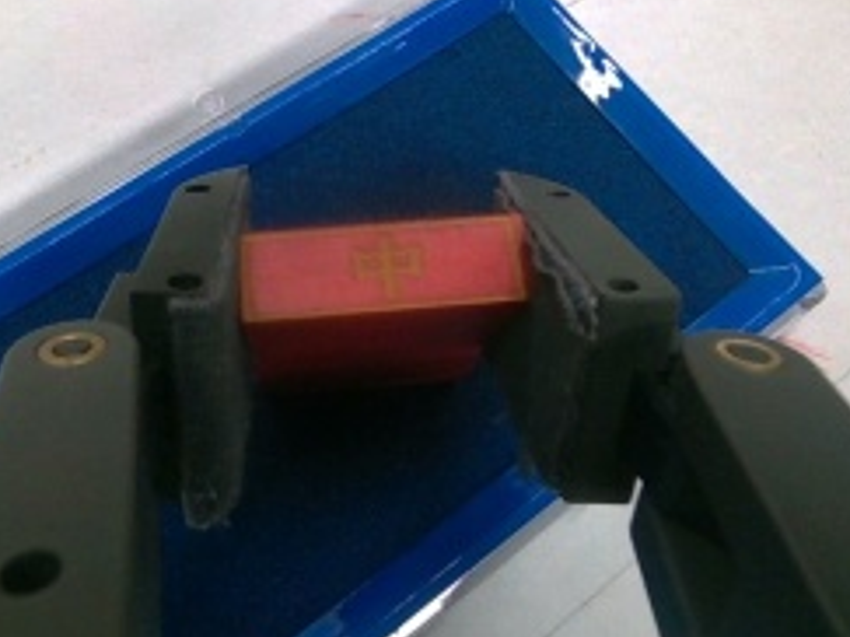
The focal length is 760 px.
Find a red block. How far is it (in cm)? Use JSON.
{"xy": [376, 299], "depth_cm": 7.7}
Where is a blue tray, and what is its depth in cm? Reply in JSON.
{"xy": [480, 89], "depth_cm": 13.9}
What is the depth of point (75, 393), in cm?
6.6
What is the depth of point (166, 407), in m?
0.076
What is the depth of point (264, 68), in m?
0.155
